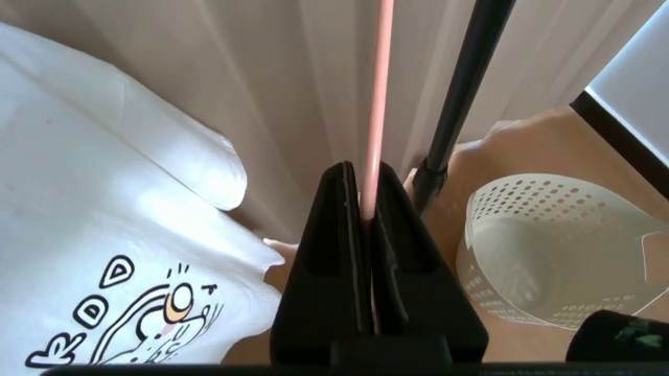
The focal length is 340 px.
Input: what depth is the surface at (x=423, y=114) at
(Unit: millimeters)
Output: approximately 851 millimeters
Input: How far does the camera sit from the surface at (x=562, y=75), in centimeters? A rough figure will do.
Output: approximately 106 centimeters
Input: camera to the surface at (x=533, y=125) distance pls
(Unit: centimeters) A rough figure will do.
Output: approximately 132 centimeters
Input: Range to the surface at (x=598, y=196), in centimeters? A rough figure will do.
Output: approximately 87 centimeters
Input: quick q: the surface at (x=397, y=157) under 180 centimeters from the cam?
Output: yes
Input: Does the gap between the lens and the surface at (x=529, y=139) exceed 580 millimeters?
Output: yes
